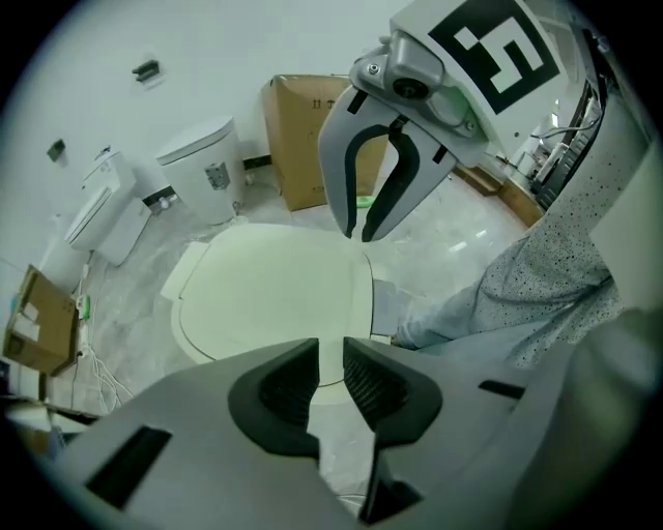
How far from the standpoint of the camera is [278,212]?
93.4 centimetres

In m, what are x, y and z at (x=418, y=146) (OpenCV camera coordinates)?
(0.063, -0.085, 0.091)

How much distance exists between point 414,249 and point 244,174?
4.498ft

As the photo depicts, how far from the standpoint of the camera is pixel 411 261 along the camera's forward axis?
756 mm

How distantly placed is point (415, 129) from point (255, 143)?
162.7 centimetres

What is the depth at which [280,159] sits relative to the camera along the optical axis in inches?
27.98

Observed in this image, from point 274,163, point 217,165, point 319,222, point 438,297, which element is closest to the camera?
point 217,165

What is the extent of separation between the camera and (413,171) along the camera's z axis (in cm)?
10.7

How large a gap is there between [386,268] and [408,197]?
2.114 ft

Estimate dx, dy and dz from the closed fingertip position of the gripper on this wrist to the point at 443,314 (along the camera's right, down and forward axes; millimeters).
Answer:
(320, 97, 283)

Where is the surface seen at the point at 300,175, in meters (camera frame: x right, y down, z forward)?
(-0.159, -0.452, 0.743)

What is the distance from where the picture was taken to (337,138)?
96mm

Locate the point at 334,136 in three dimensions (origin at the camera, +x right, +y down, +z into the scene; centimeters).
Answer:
(0.2, -9.1, 9.5)

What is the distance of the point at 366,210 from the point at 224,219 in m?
0.876

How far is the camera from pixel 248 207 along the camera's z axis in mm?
957

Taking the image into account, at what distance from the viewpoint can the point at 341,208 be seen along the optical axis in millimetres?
135

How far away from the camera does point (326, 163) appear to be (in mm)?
110

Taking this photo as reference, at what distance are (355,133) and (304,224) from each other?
2.708 ft

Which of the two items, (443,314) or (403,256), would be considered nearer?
(443,314)

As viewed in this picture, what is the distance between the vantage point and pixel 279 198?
101.4cm

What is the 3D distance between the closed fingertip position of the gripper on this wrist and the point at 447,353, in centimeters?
39.3

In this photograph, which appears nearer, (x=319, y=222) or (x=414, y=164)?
(x=414, y=164)

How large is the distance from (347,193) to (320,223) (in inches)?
31.00

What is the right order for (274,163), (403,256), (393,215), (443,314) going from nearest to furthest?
(393,215) → (443,314) → (403,256) → (274,163)

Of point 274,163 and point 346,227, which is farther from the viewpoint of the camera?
point 274,163

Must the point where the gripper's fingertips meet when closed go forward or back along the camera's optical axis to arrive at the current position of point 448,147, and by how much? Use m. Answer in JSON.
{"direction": "back", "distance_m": 0.026}

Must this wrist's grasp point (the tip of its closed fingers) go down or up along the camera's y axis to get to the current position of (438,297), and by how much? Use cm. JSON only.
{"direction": "down", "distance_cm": 11.0}
